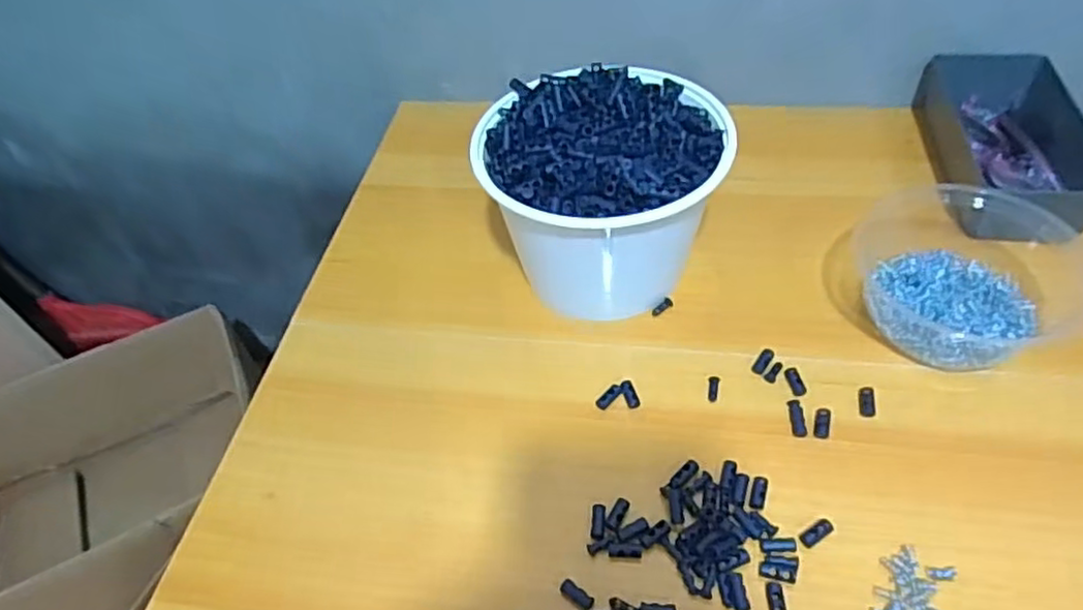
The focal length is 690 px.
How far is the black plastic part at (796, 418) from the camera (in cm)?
42.5
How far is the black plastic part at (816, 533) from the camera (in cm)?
38.0
